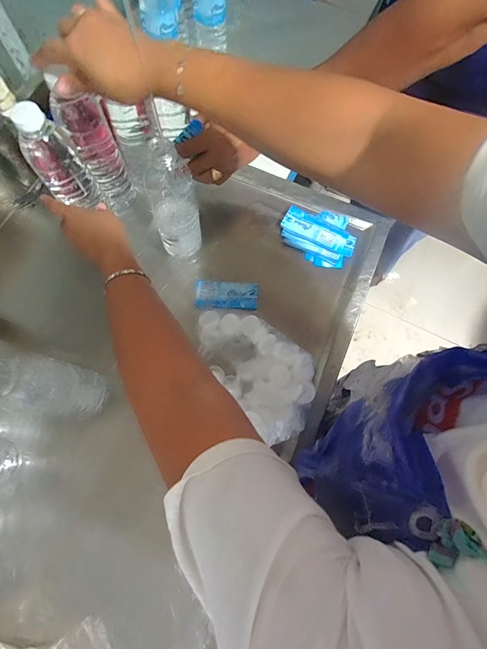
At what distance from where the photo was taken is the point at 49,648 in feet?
1.24

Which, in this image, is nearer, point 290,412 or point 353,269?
point 290,412

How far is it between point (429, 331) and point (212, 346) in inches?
52.05

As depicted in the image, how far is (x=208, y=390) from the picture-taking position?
0.28 meters

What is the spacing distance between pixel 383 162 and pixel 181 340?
0.24 metres

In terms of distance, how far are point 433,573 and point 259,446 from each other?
0.365 feet

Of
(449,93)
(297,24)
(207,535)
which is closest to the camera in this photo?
(207,535)

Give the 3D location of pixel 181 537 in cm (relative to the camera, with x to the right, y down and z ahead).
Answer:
(-3.9, 13.3, 19.9)

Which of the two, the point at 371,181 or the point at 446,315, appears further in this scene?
the point at 446,315

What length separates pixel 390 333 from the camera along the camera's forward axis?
1438 mm

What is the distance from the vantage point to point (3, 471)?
41.9cm

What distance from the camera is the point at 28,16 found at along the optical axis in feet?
1.60

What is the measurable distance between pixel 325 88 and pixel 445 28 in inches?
7.00

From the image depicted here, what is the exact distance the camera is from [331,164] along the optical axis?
281mm

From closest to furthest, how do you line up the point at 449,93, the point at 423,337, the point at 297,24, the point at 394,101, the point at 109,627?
the point at 394,101 < the point at 109,627 < the point at 449,93 < the point at 297,24 < the point at 423,337

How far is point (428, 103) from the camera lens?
9.64 inches

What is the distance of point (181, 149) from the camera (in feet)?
1.51

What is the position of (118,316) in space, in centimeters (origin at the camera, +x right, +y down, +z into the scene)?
(-12.4, -0.8, 31.8)

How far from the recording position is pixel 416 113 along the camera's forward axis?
0.25 metres

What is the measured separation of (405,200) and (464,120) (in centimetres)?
6.2

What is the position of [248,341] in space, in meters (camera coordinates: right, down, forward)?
(0.008, 0.026, 0.481)

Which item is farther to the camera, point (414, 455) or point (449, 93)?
point (449, 93)

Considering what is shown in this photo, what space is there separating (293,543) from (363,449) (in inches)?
4.28
